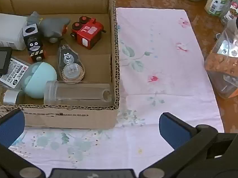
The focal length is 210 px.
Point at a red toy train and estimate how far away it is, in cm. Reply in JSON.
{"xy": [88, 34], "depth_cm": 35.0}
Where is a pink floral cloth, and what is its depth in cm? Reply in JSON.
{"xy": [156, 51], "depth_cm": 38.1}
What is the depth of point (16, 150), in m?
0.278
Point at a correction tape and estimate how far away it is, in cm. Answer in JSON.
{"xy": [69, 63], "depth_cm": 33.0}
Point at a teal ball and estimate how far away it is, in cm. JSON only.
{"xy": [39, 79], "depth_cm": 30.1}
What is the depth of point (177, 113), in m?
0.309
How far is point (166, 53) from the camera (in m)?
0.378
